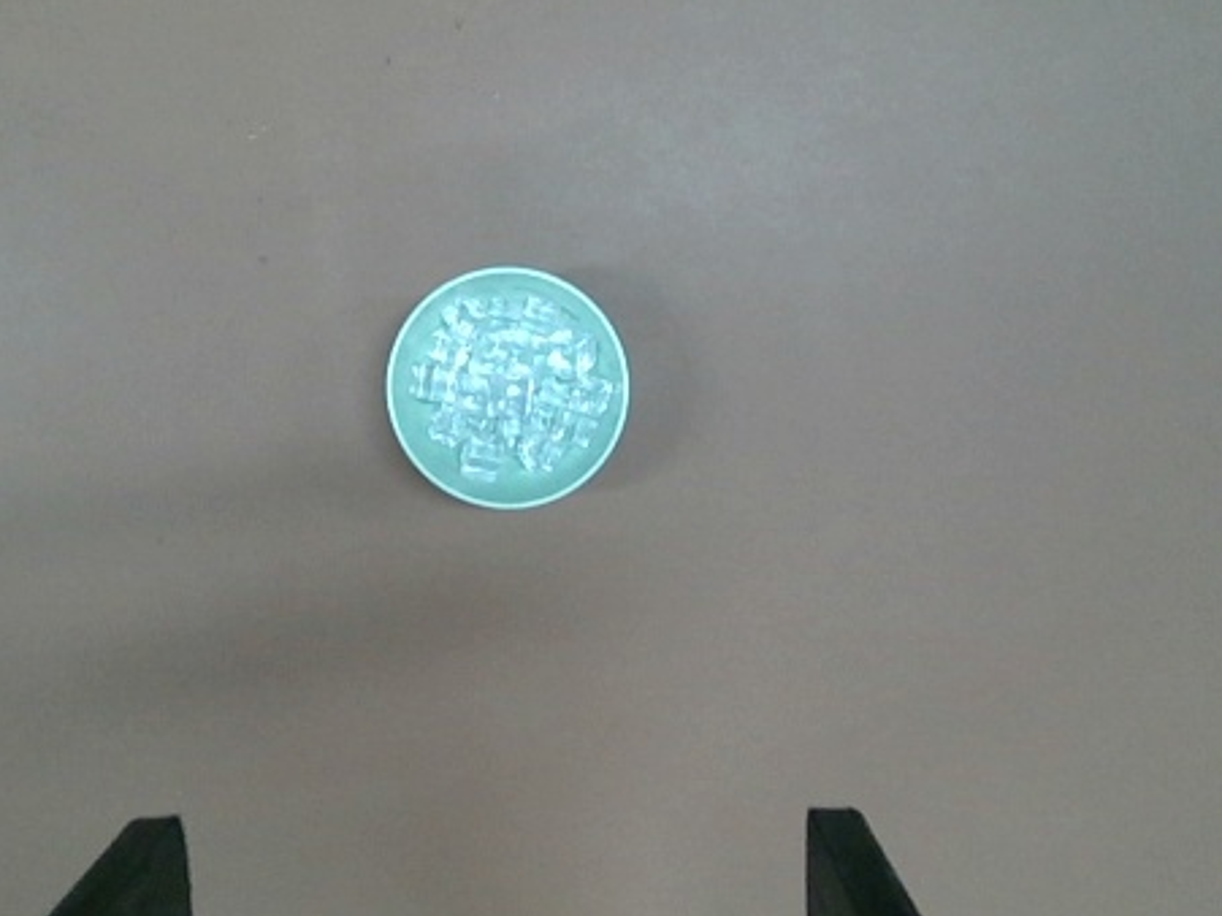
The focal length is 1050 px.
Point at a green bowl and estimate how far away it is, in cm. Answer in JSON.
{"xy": [510, 364], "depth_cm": 60.8}
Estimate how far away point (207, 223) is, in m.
0.621
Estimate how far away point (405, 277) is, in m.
0.625
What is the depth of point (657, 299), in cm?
62.6
